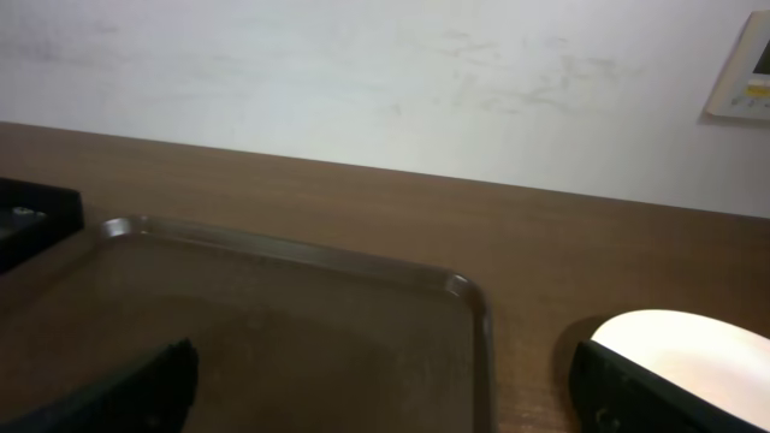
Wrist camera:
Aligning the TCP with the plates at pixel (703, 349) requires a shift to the right.
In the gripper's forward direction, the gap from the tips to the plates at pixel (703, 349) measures 17.2 cm.
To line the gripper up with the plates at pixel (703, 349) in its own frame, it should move 26.2 cm right and 16.0 cm down.
